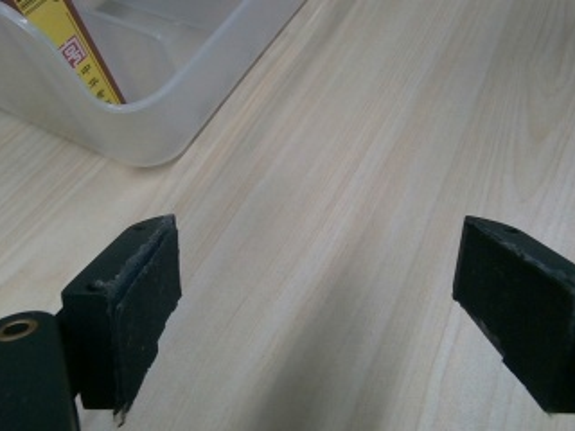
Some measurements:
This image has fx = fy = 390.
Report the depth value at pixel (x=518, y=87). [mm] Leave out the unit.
230
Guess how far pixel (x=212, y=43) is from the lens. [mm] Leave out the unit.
168
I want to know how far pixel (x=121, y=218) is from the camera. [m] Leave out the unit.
0.184
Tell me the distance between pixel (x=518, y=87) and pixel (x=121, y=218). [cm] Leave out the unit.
23.3
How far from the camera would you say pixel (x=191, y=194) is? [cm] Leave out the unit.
19.1
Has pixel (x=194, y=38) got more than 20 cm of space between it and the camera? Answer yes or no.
Yes
